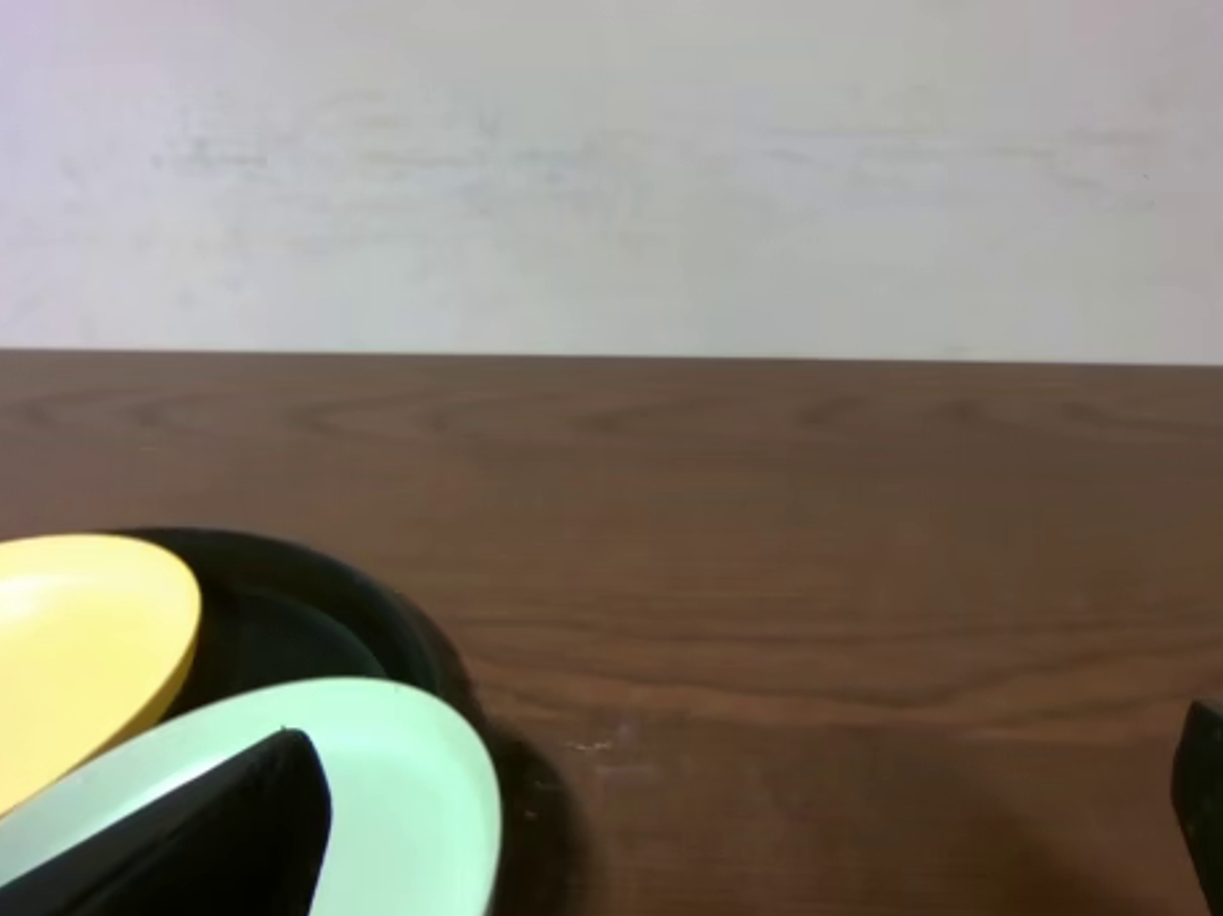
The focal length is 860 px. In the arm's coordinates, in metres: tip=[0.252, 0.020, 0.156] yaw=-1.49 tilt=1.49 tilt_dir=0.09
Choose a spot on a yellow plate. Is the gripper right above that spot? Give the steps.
Yellow plate: at (41, 626)
Spot straight below the gripper: below the picture
Gap right in the picture ~ -0.301 m
Gap up in the picture ~ 0.220 m
Picture right, in the arm's axes = (cos(yaw), sin(yaw)) = (cos(-1.49), sin(-1.49)) = (0.081, -0.997)
Picture up, in the arm's axes = (-sin(yaw), cos(yaw)) = (0.997, 0.081)
Move = gap right * picture right + gap up * picture up = -0.301 * (0.081, -0.997) + 0.220 * (0.997, 0.081) = (0.195, 0.318) m
Target = tip + move = (0.252, 0.020) + (0.195, 0.318) = (0.447, 0.338) m
Distance to move = sqrt(0.195**2 + 0.318**2) = 0.373 m
Lined up (within 0.02 m)? 0.373 >= 0.02, so no
